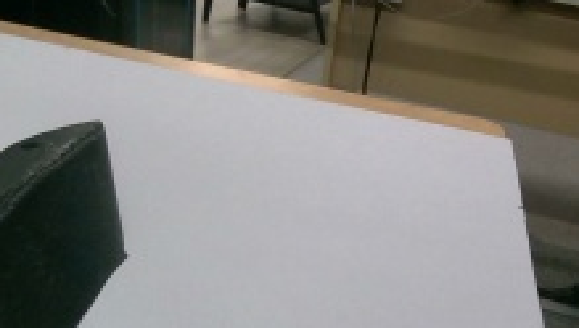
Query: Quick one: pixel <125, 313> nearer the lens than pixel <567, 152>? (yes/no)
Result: Yes
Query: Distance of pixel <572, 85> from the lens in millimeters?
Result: 1428
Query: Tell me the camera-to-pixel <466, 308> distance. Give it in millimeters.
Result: 244
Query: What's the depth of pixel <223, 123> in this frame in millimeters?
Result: 417
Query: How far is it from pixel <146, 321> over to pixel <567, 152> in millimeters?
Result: 2346
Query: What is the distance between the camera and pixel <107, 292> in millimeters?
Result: 244
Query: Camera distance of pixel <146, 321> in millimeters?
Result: 228
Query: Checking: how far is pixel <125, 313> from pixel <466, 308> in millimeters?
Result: 140
